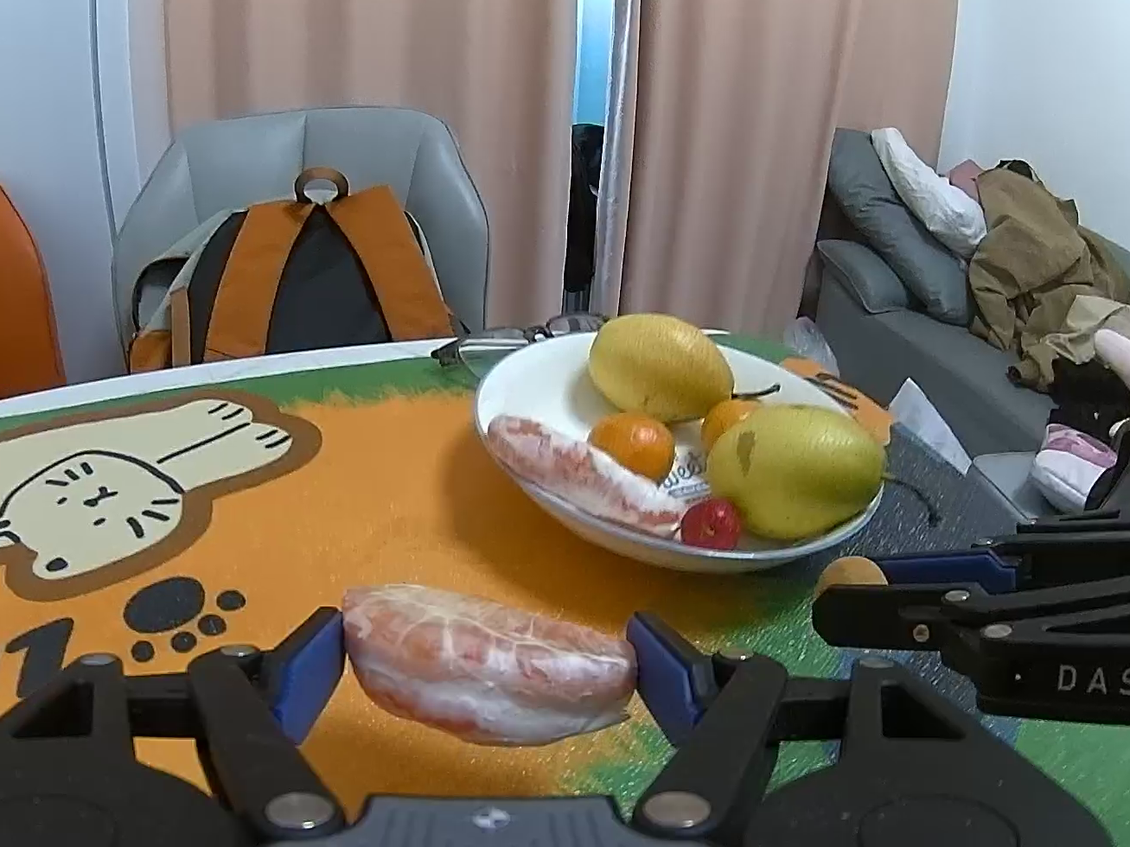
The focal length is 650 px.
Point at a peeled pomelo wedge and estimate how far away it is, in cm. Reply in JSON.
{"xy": [488, 671], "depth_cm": 12.8}
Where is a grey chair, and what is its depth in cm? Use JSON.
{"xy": [380, 149], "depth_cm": 72.9}
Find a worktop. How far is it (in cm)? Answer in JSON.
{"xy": [367, 516], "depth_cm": 29.7}
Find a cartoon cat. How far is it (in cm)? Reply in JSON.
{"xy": [64, 490], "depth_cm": 30.0}
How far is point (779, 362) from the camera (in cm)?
46.9
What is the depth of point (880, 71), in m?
1.523
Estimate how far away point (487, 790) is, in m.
0.185
